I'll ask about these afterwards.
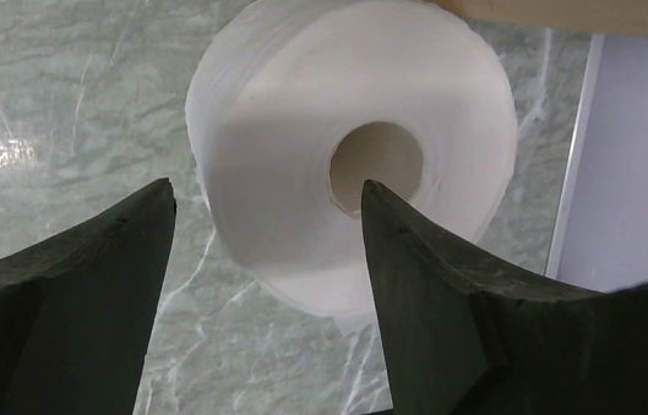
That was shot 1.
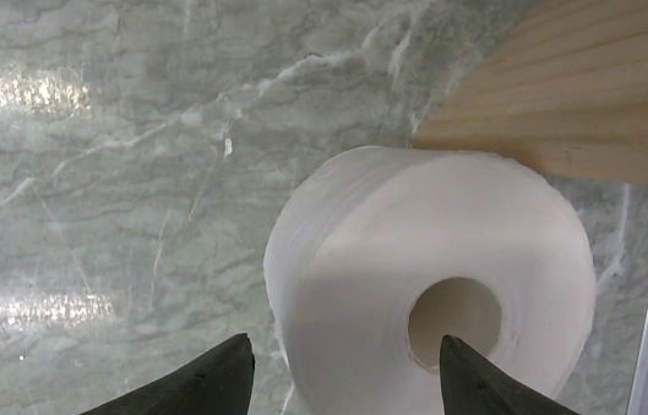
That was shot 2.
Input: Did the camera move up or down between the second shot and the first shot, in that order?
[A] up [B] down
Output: [B]
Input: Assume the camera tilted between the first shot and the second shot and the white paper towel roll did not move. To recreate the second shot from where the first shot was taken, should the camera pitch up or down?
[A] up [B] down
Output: [A]
